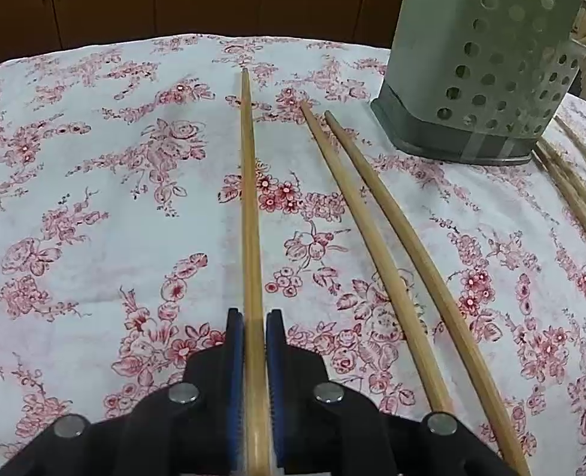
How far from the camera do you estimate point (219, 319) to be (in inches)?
5.22

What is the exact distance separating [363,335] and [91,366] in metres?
0.102

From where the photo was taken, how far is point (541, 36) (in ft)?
0.488

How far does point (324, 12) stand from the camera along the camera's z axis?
1207 mm

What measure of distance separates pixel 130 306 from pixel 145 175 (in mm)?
73

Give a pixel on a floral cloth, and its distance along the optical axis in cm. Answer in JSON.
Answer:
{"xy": [15, 201], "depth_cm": 14.9}

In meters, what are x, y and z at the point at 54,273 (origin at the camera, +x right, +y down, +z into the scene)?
(-0.099, 0.015, 0.130)

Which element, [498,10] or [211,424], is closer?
[211,424]

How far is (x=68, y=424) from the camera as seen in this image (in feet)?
0.192

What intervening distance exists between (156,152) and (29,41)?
1.402m

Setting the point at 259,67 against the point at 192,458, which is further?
the point at 259,67

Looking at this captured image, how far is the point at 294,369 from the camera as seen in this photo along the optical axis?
0.292 feet

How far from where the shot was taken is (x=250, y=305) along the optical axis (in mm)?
133

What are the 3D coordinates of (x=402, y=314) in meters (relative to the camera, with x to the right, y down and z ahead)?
(0.045, 0.031, 0.143)

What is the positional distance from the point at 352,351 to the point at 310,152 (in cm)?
11.4

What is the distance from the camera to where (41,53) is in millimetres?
1043

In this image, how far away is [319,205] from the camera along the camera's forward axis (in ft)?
0.580

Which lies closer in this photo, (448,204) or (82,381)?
(82,381)
